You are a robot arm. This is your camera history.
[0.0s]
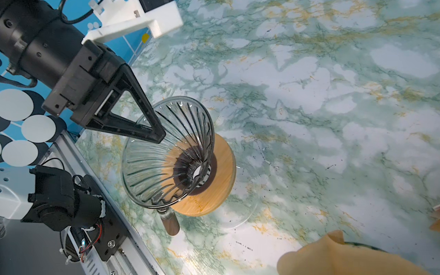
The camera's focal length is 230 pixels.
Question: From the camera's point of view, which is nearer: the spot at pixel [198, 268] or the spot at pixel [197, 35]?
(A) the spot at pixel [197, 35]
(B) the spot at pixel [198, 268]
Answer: (B) the spot at pixel [198, 268]

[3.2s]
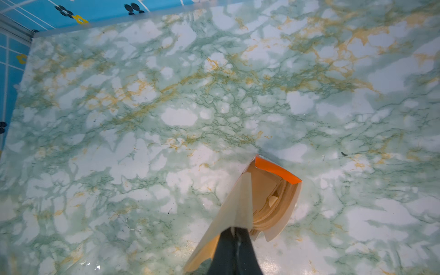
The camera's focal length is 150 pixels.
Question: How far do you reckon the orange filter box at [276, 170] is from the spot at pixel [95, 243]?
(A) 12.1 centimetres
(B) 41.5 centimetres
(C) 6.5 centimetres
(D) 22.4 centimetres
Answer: (B) 41.5 centimetres

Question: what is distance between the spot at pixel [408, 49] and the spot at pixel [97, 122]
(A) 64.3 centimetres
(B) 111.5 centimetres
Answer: (A) 64.3 centimetres

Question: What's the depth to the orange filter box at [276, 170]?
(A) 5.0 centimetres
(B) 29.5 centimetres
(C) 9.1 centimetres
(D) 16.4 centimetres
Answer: (D) 16.4 centimetres

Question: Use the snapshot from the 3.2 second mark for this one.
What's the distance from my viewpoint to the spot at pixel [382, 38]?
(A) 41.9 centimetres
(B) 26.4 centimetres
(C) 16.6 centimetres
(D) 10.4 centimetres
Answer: (B) 26.4 centimetres

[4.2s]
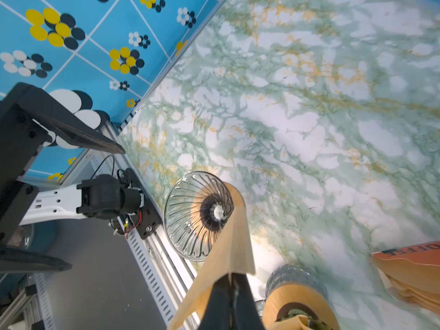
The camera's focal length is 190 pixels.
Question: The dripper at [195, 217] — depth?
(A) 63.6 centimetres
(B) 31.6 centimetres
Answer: (B) 31.6 centimetres

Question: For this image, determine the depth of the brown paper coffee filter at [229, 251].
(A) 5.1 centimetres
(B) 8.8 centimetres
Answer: (B) 8.8 centimetres

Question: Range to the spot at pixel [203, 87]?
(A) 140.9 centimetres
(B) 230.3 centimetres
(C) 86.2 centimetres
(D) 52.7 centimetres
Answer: (D) 52.7 centimetres

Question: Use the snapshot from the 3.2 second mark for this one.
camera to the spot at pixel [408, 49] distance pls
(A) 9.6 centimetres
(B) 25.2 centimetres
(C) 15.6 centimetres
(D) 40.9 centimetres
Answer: (B) 25.2 centimetres

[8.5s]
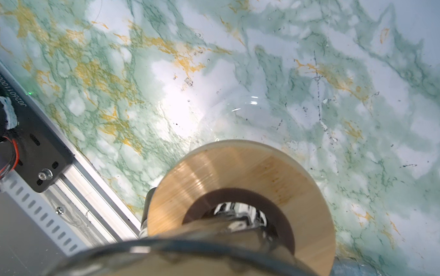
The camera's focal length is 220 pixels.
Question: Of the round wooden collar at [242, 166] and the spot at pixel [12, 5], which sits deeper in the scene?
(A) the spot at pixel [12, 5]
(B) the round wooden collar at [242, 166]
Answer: (A) the spot at pixel [12, 5]

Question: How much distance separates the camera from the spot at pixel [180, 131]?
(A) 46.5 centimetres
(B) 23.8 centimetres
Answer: (B) 23.8 centimetres

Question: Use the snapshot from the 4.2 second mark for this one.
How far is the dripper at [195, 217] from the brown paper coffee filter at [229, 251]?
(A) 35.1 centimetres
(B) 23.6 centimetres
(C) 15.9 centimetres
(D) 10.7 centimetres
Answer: (B) 23.6 centimetres

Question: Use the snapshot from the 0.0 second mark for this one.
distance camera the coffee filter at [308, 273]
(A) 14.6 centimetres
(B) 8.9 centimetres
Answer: (A) 14.6 centimetres

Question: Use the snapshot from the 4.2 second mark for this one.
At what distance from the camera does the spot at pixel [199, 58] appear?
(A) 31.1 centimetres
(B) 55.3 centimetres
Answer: (B) 55.3 centimetres

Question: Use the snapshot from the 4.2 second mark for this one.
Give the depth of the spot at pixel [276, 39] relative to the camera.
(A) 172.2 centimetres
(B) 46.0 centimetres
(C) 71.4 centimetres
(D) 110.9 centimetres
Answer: (B) 46.0 centimetres

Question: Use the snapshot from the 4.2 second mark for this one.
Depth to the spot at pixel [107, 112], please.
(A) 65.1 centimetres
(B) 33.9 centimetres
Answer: (A) 65.1 centimetres

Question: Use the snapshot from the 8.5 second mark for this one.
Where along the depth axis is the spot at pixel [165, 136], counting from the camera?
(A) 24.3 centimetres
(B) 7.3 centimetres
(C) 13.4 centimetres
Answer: (A) 24.3 centimetres

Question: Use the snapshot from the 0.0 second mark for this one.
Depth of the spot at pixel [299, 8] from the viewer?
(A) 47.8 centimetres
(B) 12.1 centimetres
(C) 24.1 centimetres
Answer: (A) 47.8 centimetres

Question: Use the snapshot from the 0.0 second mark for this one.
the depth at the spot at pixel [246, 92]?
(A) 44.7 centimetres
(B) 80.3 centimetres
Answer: (A) 44.7 centimetres

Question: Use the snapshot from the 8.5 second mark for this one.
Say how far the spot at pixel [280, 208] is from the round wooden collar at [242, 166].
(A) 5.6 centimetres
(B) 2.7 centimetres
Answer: (B) 2.7 centimetres

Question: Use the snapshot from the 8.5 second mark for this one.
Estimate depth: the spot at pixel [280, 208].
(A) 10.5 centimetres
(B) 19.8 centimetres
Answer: (A) 10.5 centimetres

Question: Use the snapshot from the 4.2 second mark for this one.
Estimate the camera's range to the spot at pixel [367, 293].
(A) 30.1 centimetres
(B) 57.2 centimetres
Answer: (A) 30.1 centimetres

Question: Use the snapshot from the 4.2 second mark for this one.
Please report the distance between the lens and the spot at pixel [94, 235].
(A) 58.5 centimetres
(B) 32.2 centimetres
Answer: (A) 58.5 centimetres

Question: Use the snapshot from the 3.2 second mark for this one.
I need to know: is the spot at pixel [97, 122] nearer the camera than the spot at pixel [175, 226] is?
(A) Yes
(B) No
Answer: (B) No

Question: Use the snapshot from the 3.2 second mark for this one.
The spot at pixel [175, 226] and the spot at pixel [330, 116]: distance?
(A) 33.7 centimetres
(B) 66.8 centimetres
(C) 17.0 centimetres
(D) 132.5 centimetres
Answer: (A) 33.7 centimetres

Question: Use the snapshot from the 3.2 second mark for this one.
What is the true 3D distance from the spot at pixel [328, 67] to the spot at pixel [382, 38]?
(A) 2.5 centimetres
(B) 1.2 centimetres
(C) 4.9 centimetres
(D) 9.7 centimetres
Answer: (D) 9.7 centimetres

